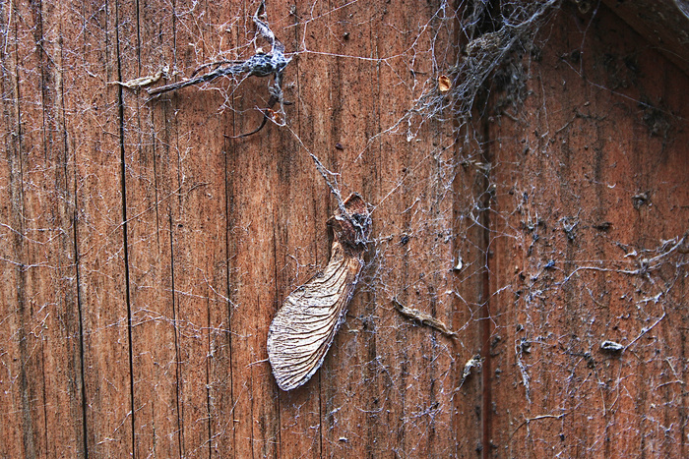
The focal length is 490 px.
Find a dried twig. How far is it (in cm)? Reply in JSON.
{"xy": [423, 318], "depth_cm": 8.6}
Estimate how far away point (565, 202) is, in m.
0.086
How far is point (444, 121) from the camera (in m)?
0.085
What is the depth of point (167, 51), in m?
0.081
